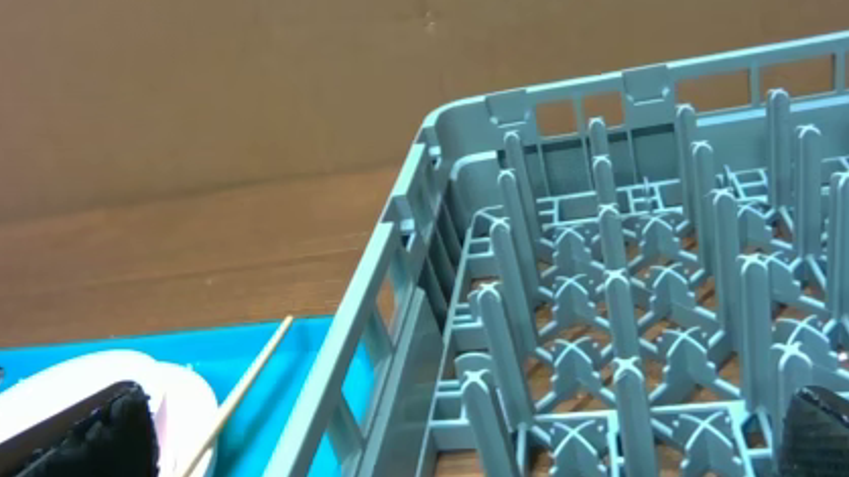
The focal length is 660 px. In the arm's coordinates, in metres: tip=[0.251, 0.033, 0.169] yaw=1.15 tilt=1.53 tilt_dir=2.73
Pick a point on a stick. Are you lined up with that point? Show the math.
Stick: at (234, 400)
Spot straight below the gripper: below the picture
Error right in the picture ≈ -0.163 m
Error up in the picture ≈ 0.185 m
Picture right, in the arm's axes = (cos(yaw), sin(yaw)) = (cos(1.15), sin(1.15)) = (0.408, 0.913)
Picture up, in the arm's axes = (-sin(yaw), cos(yaw)) = (-0.913, 0.408)
Move = error right * picture right + error up * picture up = -0.163 * (0.408, 0.913) + 0.185 * (-0.913, 0.408) = (-0.235, -0.073) m
New position = tip + move = (0.251, 0.033) + (-0.235, -0.073) = (0.016, -0.040) m
Length of the move = sqrt((-0.235)^2 + (-0.073)^2) = 0.246 m
Lined up (within 0.02 m)? 0.246 >= 0.02, so no
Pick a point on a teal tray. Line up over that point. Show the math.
Teal tray: at (220, 350)
Spot straight below the gripper: below the picture
Error right in the picture ≈ -0.209 m
Error up in the picture ≈ 0.262 m
Picture right, in the arm's axes = (cos(yaw), sin(yaw)) = (cos(1.15), sin(1.15)) = (0.408, 0.913)
Picture up, in the arm's axes = (-sin(yaw), cos(yaw)) = (-0.913, 0.408)
Move = error right * picture right + error up * picture up = -0.209 * (0.408, 0.913) + 0.262 * (-0.913, 0.408) = (-0.324, -0.084) m
New position = tip + move = (0.251, 0.033) + (-0.324, -0.084) = (-0.073, -0.051) m
Length of the move = sqrt((-0.324)^2 + (-0.084)^2) = 0.335 m
Lined up before the move (within 0.02 m)? 0.335 >= 0.02, so no
